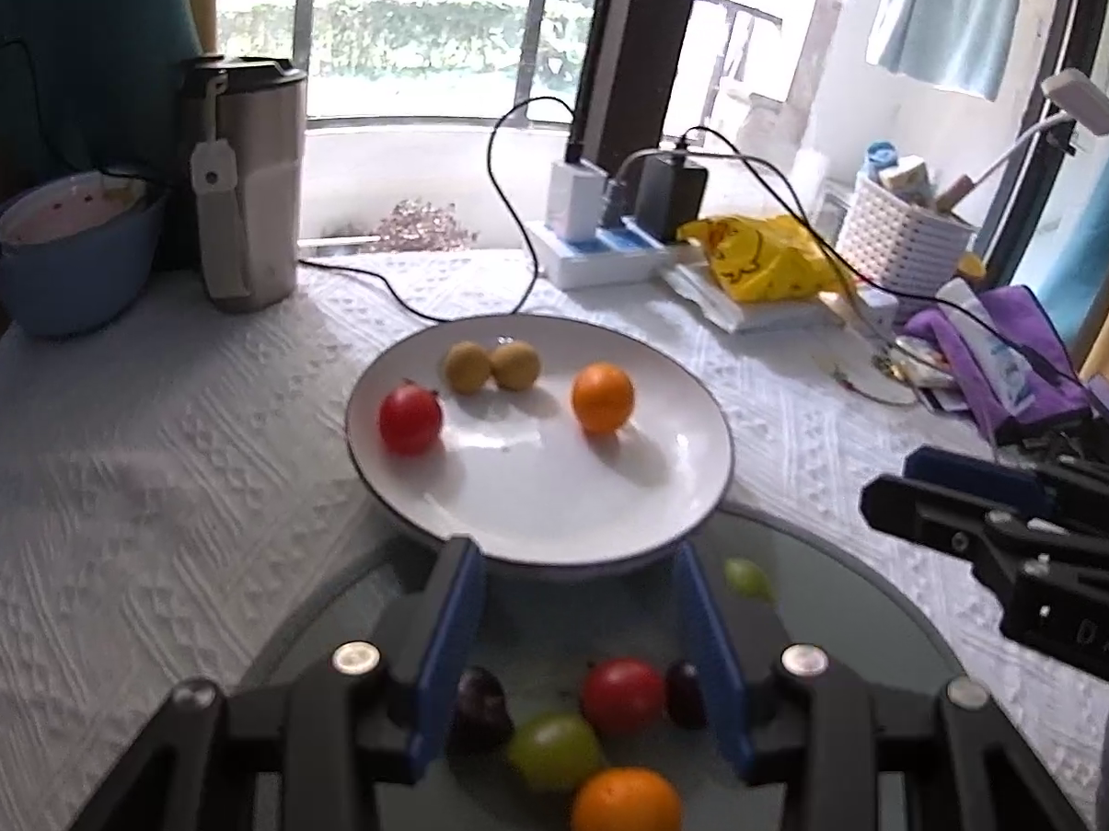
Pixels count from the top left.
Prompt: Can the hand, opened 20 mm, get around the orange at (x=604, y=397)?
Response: Nope.

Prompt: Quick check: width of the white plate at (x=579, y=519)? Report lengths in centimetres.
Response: In reality, the white plate at (x=579, y=519) is 17 cm wide.

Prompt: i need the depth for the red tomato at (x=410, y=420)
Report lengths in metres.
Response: The red tomato at (x=410, y=420) is at a depth of 0.24 m.

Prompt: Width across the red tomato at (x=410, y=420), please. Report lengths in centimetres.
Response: To fit around the red tomato at (x=410, y=420), the fingers should spread 3 cm.

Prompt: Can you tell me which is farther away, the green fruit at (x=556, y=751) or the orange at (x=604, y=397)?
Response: In this photo, of the green fruit at (x=556, y=751) and the orange at (x=604, y=397), the more distant one is the orange.

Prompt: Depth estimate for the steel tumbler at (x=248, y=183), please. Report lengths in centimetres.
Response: From the lens, the steel tumbler at (x=248, y=183) is about 27 cm away.

